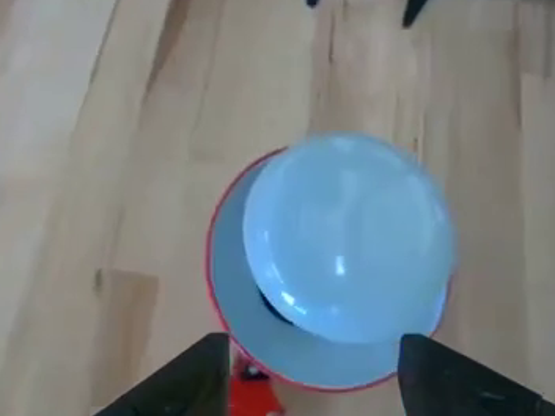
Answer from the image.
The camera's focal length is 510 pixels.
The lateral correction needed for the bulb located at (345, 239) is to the right.
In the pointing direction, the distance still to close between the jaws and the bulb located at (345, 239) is 4.2 inches.
